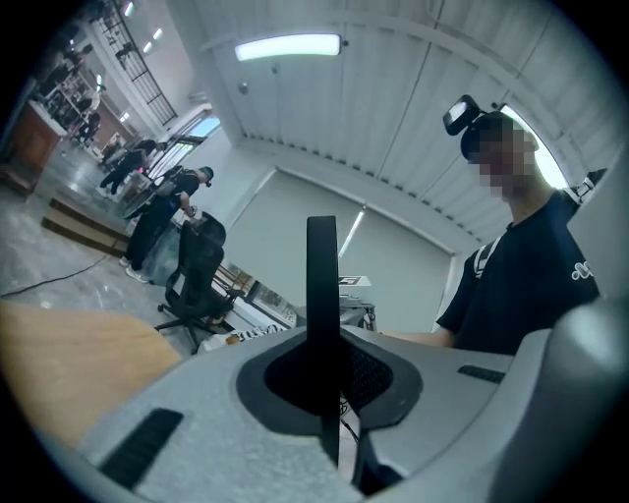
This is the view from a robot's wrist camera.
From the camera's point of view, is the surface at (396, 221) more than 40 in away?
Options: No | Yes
Yes
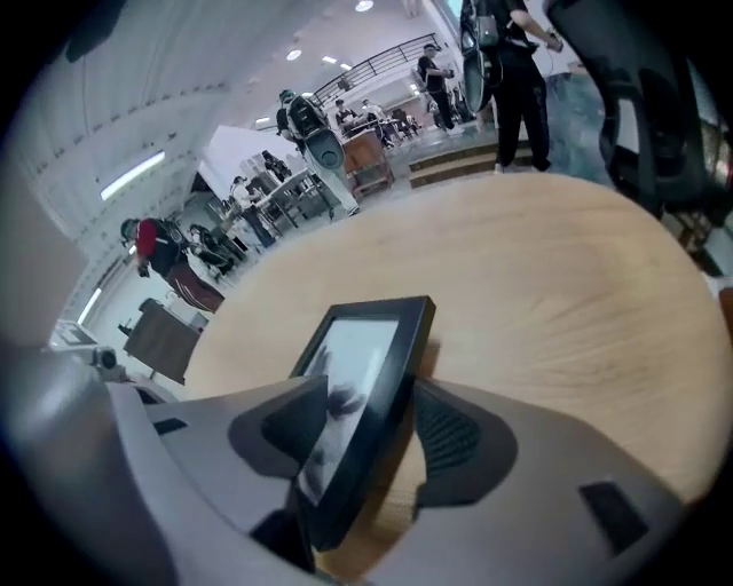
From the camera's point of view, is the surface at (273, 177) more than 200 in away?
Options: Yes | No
No
